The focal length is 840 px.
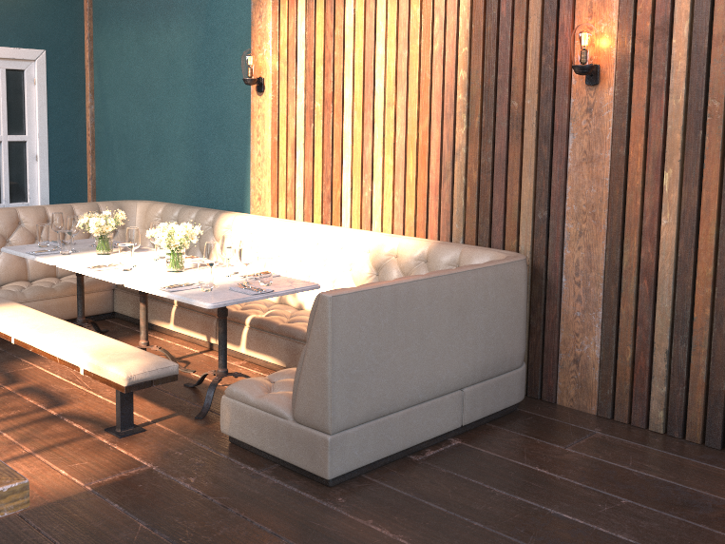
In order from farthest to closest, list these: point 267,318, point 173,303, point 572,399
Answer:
point 173,303 → point 267,318 → point 572,399

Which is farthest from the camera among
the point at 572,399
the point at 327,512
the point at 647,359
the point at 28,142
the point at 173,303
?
the point at 28,142

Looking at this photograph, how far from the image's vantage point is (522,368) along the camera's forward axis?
15.5ft

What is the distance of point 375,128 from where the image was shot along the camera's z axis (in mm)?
5563

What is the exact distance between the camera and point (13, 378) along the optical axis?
200 inches

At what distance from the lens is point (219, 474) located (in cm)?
382

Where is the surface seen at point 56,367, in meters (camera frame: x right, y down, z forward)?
(-1.95, 0.61, 5.32)

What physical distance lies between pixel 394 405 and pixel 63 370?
2.43 m

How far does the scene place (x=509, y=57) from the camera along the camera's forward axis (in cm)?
480

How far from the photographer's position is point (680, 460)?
4.13 m

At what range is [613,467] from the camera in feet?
13.2

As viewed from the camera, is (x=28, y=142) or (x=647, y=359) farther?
(x=28, y=142)

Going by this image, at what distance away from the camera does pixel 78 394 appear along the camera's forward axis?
15.8 ft

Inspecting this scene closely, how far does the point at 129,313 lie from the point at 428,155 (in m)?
2.71

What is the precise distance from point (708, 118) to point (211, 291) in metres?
2.64

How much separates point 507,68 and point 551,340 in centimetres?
157

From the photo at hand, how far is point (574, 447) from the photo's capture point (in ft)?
14.0

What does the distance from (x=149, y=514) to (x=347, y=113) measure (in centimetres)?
319

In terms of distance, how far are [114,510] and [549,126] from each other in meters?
2.98

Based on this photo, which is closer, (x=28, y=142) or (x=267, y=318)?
(x=267, y=318)

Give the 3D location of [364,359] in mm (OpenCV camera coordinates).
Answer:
(7, 385, 3732)

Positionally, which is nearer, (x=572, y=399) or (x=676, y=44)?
(x=676, y=44)

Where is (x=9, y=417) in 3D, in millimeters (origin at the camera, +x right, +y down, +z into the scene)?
(-1873, 767, 4439)
